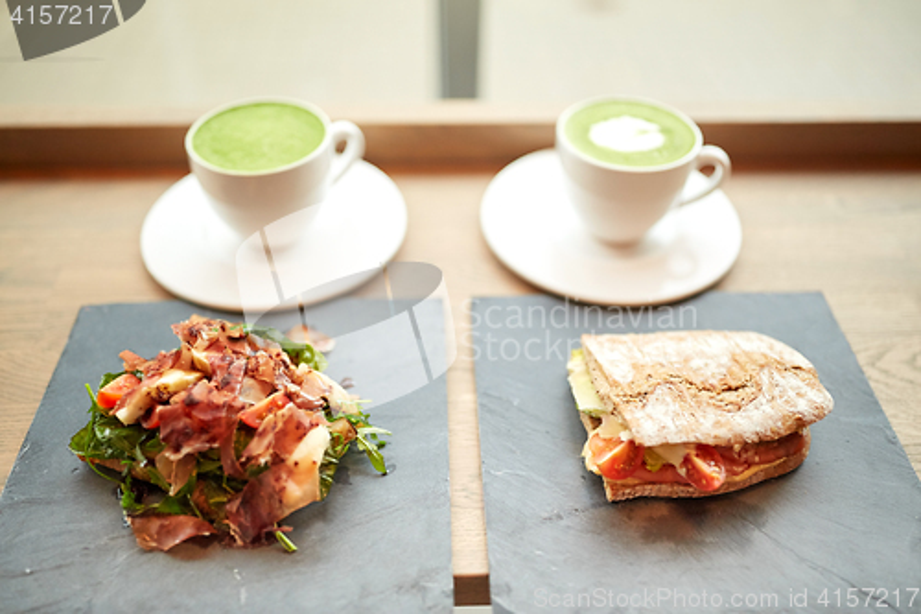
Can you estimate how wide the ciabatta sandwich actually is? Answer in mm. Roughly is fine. Approx. 85 mm.
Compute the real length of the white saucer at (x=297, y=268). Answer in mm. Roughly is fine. Approx. 169 mm.
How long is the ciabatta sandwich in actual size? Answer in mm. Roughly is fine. Approx. 132 mm.
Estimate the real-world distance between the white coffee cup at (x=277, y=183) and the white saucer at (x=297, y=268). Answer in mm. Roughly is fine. Approx. 66 mm.
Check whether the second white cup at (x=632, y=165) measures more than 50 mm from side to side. Yes.
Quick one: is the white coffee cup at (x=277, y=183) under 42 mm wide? No.
